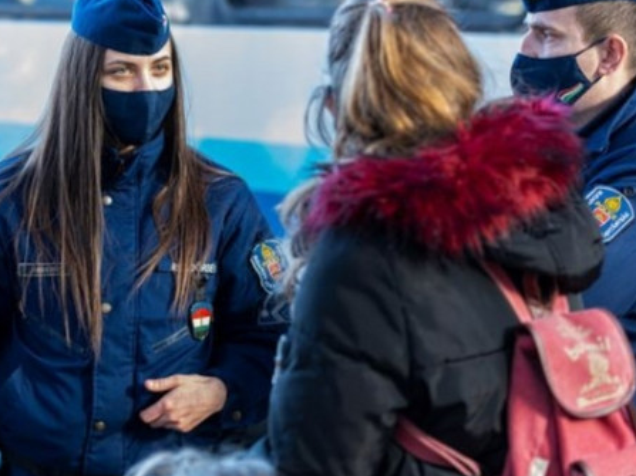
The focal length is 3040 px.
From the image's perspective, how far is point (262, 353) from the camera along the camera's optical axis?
562 cm

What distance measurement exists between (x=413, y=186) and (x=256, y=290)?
1.60 meters

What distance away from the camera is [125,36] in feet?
17.6

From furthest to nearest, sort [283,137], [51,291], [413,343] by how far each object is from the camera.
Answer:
1. [283,137]
2. [51,291]
3. [413,343]

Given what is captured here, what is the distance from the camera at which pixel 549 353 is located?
4003mm

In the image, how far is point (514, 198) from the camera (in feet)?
13.2

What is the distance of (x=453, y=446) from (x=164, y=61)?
5.33ft

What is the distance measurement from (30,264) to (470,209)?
59.9 inches

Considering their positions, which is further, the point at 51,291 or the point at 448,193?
the point at 51,291

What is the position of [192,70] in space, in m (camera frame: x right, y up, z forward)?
(-0.47, 0.62, 11.30)

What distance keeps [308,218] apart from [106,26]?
132cm

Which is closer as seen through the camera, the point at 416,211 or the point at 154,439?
the point at 416,211

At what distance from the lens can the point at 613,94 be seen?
17.6 feet

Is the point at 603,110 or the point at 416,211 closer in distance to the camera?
the point at 416,211

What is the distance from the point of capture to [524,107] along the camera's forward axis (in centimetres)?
428

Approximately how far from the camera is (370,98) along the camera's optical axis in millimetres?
4050

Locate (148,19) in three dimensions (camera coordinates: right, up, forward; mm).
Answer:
(-297, 385, 5340)

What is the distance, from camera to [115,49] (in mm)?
5384

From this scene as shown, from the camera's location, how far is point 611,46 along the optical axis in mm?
5333

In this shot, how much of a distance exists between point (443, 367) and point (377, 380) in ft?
0.29

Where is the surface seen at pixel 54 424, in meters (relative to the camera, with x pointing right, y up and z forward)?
(-0.46, -0.32, 5.27)

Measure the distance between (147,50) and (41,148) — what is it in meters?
0.27

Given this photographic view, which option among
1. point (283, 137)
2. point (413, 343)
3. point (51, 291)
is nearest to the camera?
point (413, 343)
